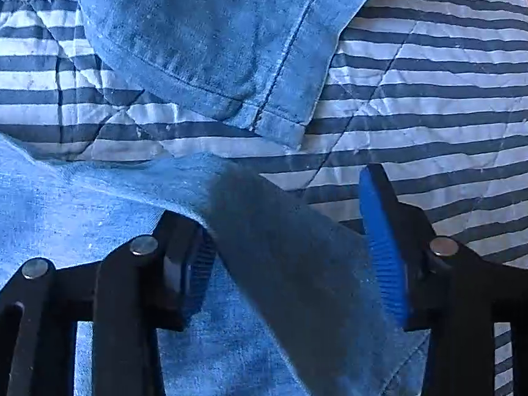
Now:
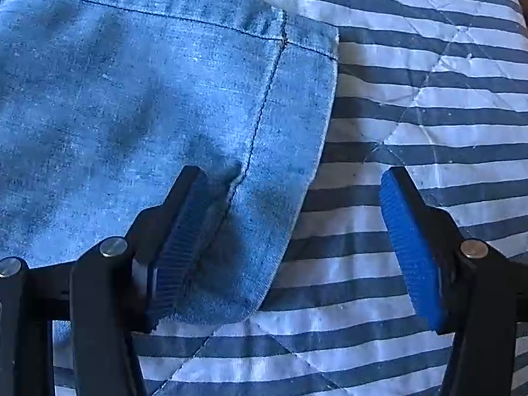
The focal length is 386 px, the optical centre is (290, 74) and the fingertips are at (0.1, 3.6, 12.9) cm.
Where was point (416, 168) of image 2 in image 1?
[501, 209]
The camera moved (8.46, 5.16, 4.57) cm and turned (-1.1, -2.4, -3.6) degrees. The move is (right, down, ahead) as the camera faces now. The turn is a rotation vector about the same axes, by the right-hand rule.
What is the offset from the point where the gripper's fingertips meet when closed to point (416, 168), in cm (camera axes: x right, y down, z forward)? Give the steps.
Same point in image 1: (501, 209)
Lens distortion: too large to triangulate
Depth ≈ 16.4 cm
Right of the camera ≈ 5.7 cm
Down from the camera ≈ 4.3 cm
From the fingertips = (right, down, depth) - fingertips = (5.7, 4.3, 16.4) - (0.1, 3.6, 12.9) = (5.6, 0.7, 3.5) cm
Between the fingers? no
